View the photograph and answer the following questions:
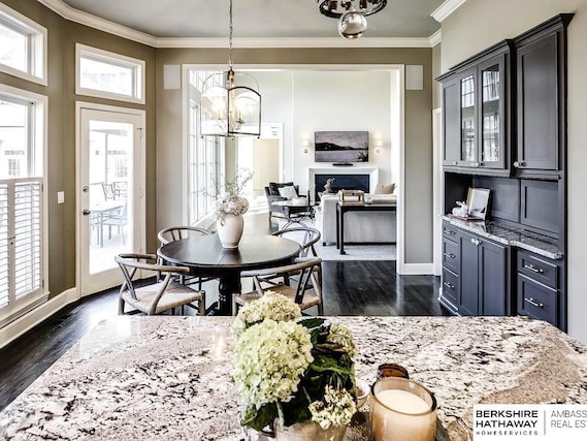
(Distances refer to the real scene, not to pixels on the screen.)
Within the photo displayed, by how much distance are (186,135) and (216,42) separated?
4.18 feet

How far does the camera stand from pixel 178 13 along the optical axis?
481cm

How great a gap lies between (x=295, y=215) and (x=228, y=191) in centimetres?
753

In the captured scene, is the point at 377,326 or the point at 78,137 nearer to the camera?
the point at 377,326

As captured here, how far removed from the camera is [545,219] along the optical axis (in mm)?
3444

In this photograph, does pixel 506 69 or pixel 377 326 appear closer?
pixel 377 326

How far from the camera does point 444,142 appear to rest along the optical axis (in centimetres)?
461

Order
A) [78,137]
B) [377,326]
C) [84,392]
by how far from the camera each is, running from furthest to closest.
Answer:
[78,137] → [377,326] → [84,392]

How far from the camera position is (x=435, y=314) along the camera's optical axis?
4503 mm

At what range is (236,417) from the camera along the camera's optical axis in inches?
38.1

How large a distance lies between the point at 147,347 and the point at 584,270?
2548mm

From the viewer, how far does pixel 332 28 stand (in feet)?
17.4

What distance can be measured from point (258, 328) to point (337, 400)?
17 cm

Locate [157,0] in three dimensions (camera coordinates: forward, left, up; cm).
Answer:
(444, 139, 225)

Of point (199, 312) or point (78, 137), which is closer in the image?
point (199, 312)

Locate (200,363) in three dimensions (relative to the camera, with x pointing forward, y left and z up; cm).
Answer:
(123, 26, -40)

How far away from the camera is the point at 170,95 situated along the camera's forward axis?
5754 millimetres

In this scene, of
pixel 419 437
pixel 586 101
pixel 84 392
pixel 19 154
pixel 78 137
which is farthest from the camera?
pixel 78 137

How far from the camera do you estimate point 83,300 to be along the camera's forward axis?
4.90 m

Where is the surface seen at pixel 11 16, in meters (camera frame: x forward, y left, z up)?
(3.72, 2.44, 1.77)

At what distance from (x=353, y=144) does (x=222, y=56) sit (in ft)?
24.0

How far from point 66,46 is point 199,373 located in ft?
15.4

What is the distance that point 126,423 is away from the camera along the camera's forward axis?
925 mm
